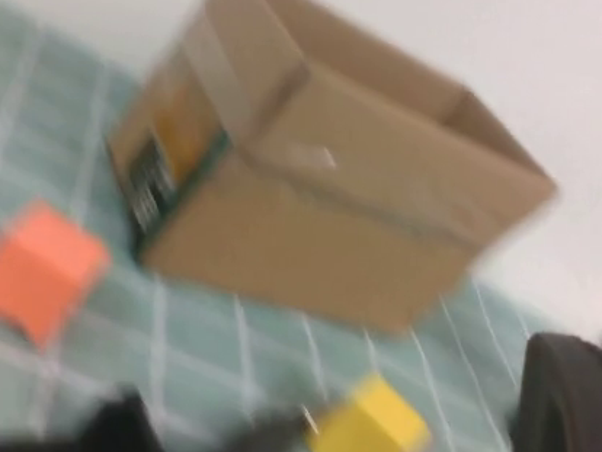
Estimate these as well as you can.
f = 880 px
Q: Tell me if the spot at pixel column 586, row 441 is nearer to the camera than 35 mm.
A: No
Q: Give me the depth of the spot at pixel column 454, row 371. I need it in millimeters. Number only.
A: 571
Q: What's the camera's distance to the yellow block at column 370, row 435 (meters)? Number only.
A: 0.396
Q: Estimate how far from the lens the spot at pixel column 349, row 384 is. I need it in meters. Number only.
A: 0.477
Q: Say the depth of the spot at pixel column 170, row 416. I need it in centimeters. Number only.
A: 36.4
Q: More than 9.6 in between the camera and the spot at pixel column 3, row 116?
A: Yes
